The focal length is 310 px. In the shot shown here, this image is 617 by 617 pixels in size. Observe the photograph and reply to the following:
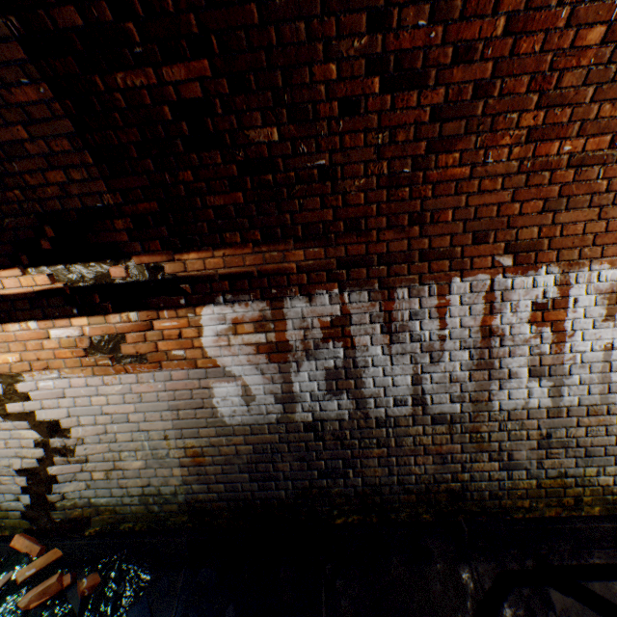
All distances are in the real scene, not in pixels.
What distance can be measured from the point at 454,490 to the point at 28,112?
164 inches

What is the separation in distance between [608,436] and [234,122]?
375 centimetres

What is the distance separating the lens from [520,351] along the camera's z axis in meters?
2.49

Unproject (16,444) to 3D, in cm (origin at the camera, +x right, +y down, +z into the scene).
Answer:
(-274, 128, 290)

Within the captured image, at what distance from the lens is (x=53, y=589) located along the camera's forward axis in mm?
2672

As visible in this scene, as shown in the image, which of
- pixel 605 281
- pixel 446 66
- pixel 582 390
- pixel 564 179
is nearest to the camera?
pixel 446 66

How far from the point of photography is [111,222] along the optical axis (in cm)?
231

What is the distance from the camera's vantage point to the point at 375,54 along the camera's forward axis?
1676 mm

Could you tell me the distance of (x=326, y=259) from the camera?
239 cm

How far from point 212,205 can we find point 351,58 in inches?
49.1

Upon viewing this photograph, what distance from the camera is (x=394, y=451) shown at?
2.70 m

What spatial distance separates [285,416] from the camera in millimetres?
2699

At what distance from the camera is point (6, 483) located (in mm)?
2971

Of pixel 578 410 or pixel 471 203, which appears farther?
pixel 578 410

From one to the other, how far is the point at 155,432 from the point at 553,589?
350cm

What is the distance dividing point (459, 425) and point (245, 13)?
3.13m

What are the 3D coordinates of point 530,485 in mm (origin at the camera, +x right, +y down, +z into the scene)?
(1926, 1533, 2674)

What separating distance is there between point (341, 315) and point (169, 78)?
1.88 meters

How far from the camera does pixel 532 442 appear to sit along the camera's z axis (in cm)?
261

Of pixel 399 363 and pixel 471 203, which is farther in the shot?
pixel 399 363

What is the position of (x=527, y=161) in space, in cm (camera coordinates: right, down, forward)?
(146, -98, 205)

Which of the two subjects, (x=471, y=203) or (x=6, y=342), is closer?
(x=471, y=203)

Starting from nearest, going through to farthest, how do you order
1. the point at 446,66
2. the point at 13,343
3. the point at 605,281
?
the point at 446,66
the point at 605,281
the point at 13,343
